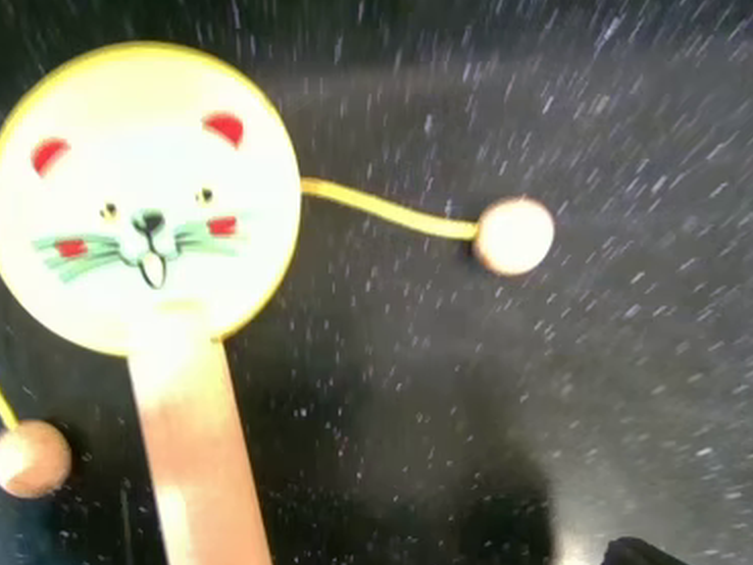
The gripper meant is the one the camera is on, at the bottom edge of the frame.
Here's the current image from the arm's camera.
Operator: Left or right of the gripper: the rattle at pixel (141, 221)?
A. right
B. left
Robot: B
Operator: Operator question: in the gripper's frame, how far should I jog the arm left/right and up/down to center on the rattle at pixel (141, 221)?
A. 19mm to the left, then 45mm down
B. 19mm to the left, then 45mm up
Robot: B
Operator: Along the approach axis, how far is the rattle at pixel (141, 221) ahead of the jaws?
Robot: 14mm
